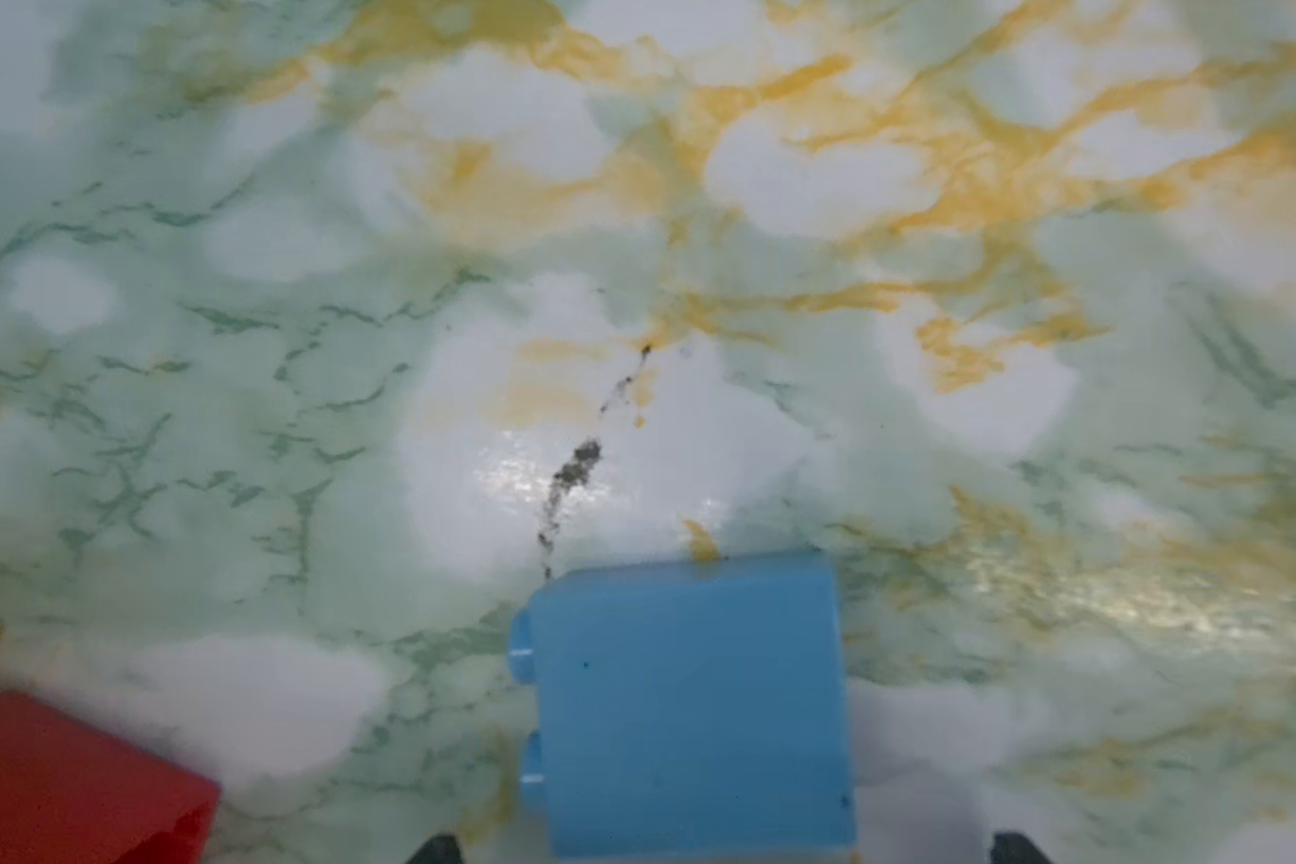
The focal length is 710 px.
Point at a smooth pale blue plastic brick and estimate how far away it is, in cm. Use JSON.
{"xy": [680, 661], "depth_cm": 8.8}
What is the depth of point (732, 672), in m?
0.09
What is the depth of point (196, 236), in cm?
10.8
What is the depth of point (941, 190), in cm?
9.9
